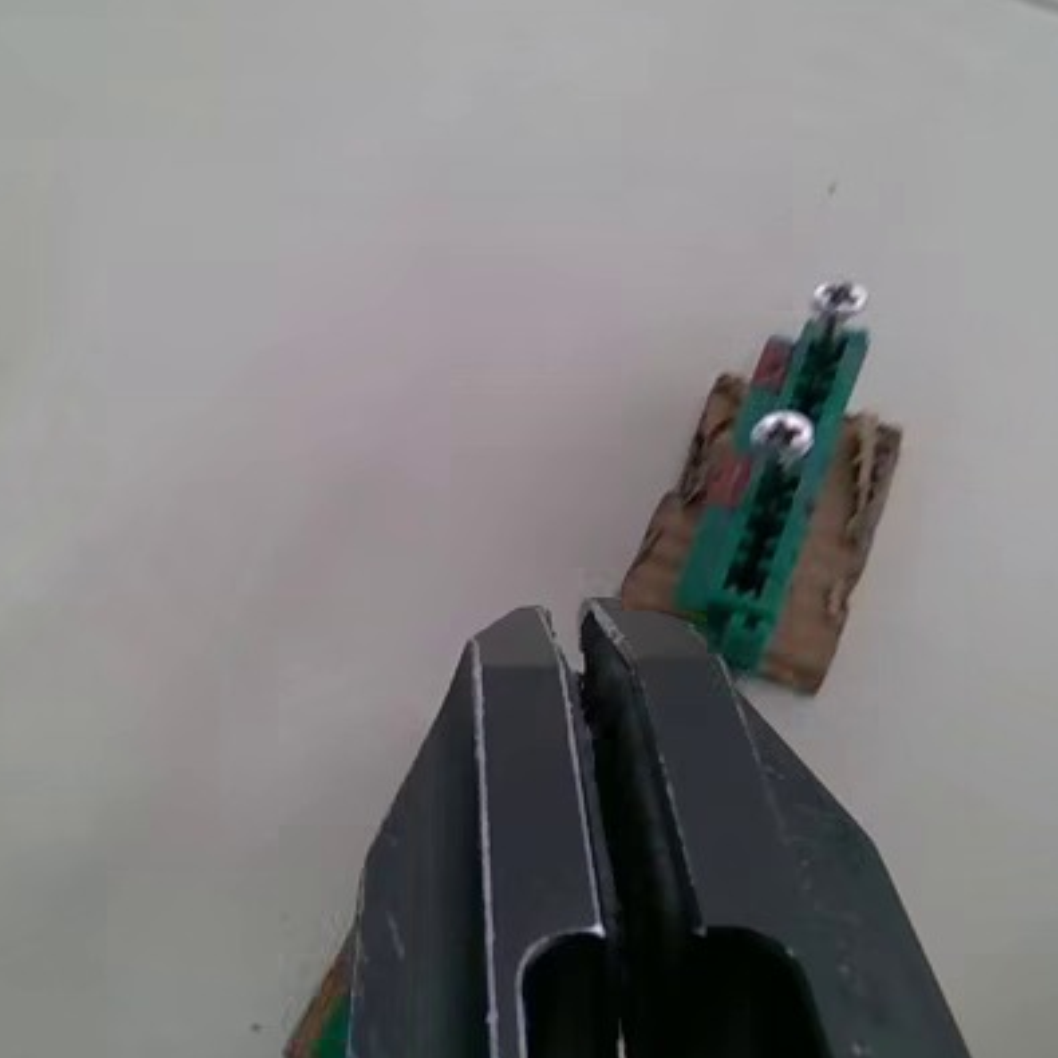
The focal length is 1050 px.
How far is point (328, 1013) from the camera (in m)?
0.111
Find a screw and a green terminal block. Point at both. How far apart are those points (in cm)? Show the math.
Screw: pixel (780, 437), depth ~ 11.9 cm
Green terminal block: pixel (751, 537), depth ~ 12.1 cm
Offset across the image ~ 1.1 cm
Depth offset = 12.1 - 11.9 = 0.2 cm
Straight-line distance = sqrt(offset across the image**2 + depth offset**2) = sqrt(1.1**2 + 0.2**2) = 1.1 cm
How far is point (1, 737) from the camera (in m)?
0.139
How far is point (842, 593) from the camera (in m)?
0.126
